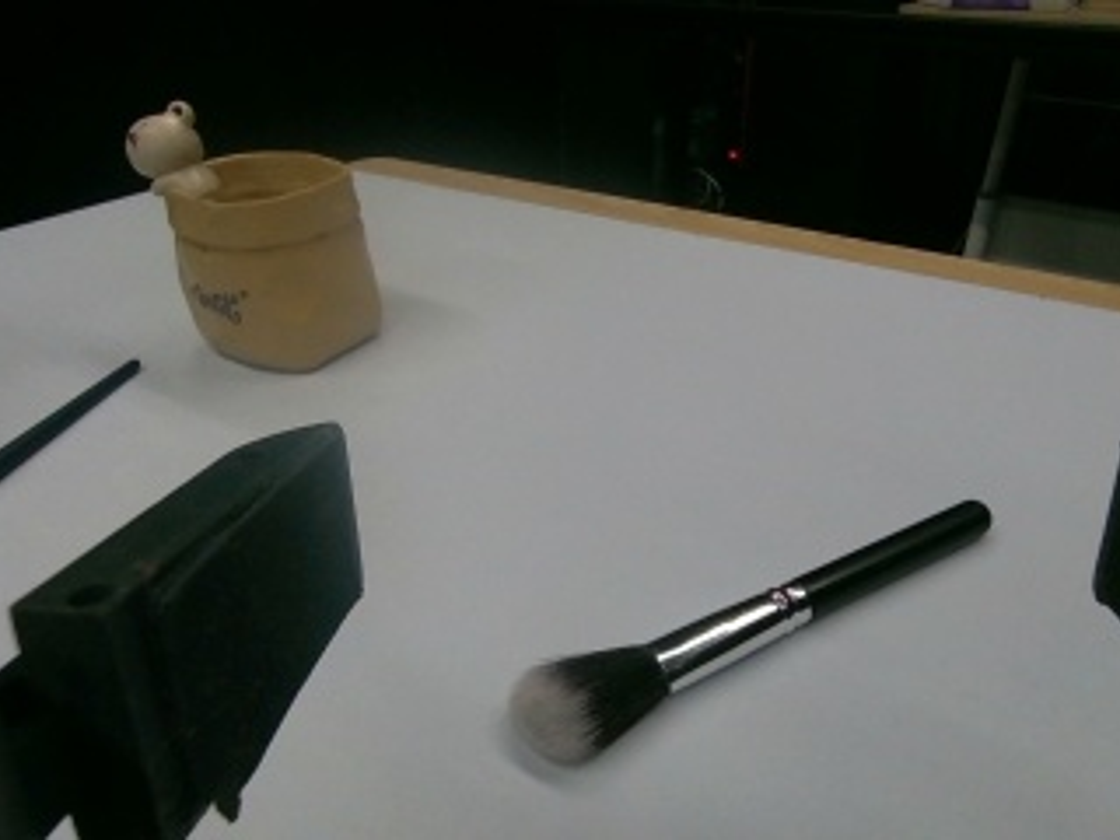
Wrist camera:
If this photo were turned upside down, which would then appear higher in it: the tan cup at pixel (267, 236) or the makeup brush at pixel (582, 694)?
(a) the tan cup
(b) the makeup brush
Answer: (b) the makeup brush
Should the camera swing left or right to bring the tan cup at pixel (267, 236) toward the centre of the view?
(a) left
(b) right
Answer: (a) left
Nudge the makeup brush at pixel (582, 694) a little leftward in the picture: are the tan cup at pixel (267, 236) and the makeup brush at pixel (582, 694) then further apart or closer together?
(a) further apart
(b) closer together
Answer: (b) closer together
